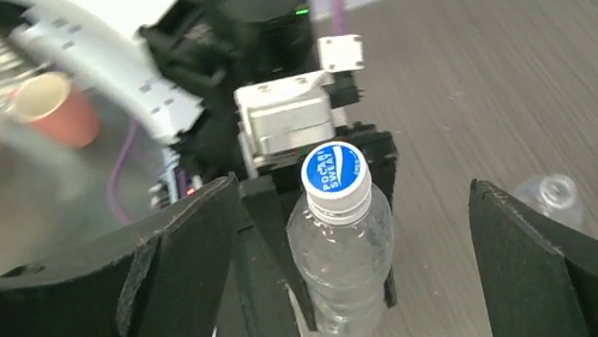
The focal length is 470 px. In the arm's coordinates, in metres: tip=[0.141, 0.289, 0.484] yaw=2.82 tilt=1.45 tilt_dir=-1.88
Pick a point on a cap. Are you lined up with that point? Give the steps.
Cap: at (336, 170)
Going straight down, the gripper lands at: (373, 288)
Gap right in the picture ~ -0.011 m
Gap up in the picture ~ 0.030 m
Picture right, in the arm's axes = (cos(yaw), sin(yaw)) = (cos(2.82), sin(2.82)) = (-0.949, 0.316)
Picture up, in the arm's axes = (-sin(yaw), cos(yaw)) = (-0.316, -0.949)
Move = gap right * picture right + gap up * picture up = -0.011 * (-0.949, 0.316) + 0.030 * (-0.316, -0.949) = (0.001, -0.032) m
Goal = tip + move = (0.141, 0.289) + (0.001, -0.032) = (0.142, 0.257) m
Distance to move = sqrt(0.001**2 + (-0.032)**2) = 0.032 m
Lined up (within 0.02 m)? 0.032 >= 0.02, so no
